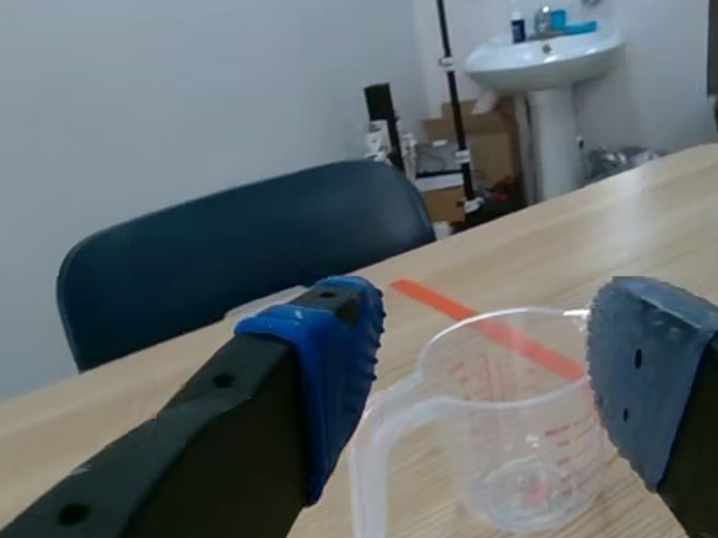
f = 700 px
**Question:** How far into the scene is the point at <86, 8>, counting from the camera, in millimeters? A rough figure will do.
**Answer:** Roughly 1602 millimeters from the viewpoint.

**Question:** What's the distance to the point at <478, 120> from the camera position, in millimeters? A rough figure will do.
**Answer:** Roughly 2746 millimeters.

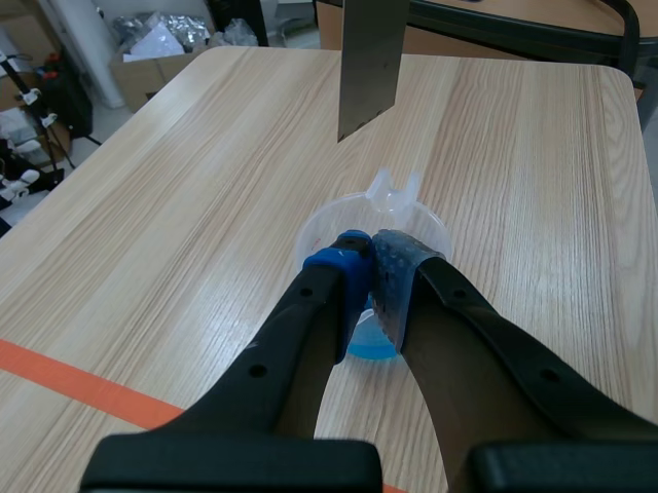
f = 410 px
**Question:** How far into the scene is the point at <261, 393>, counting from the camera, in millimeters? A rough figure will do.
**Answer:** Roughly 65 millimeters from the viewpoint.

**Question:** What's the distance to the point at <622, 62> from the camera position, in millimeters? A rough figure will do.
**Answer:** Roughly 511 millimeters.

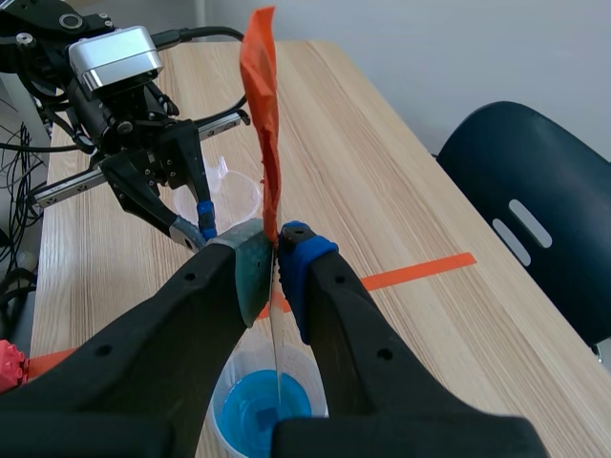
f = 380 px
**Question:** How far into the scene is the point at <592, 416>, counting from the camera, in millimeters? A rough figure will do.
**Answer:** Roughly 400 millimeters from the viewpoint.

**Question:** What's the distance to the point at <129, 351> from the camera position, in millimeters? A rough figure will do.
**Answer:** Roughly 63 millimeters.

